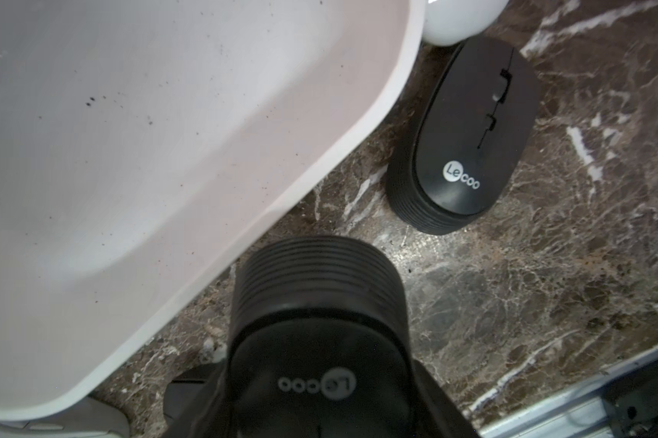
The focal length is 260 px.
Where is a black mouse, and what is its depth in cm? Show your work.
Location: (453, 161)
Opposite edges: (420, 111), (514, 167)
Size in the image = sqrt((514 - 420)**2 + (167 - 111)**2) = 109 px
True size ~ 5.4 cm
Distance from the camera = focal length * true size / size in the image = 260 * 5.4 / 109 = 12.9 cm
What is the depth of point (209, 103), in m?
0.140
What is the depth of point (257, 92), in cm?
14.0
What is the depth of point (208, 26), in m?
0.133
